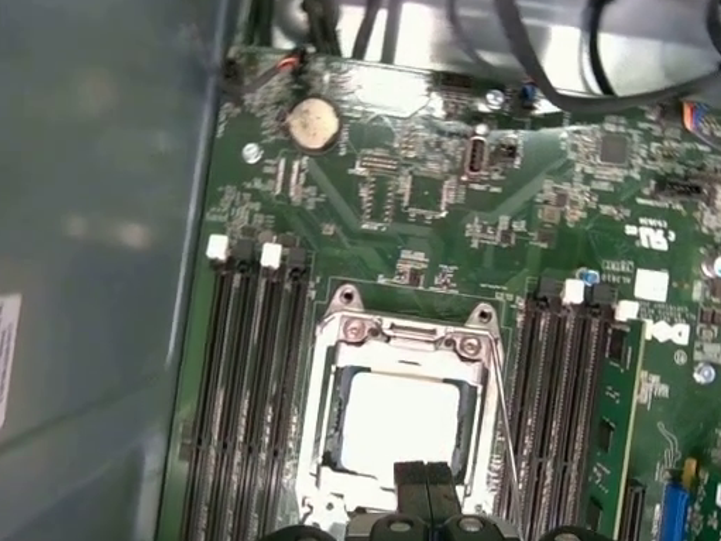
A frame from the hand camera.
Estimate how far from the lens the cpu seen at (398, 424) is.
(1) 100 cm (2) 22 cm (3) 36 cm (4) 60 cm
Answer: 2
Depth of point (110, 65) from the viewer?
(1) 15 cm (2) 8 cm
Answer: 1
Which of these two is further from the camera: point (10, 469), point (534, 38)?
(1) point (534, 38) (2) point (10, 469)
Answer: 1
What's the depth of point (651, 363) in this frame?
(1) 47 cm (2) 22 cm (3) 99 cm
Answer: 2
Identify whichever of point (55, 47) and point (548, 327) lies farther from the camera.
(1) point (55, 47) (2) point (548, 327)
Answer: 2
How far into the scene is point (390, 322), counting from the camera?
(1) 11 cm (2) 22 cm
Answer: 2
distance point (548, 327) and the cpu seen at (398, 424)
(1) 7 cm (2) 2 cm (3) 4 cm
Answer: 1
